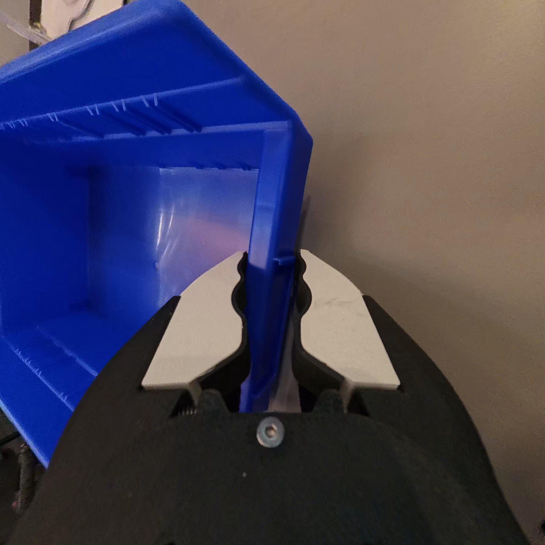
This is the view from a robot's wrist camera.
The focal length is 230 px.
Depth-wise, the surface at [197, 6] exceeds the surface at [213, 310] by 3.5 in.
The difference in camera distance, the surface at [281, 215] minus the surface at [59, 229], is -5.9 in.
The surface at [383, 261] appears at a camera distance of 5.2 in.
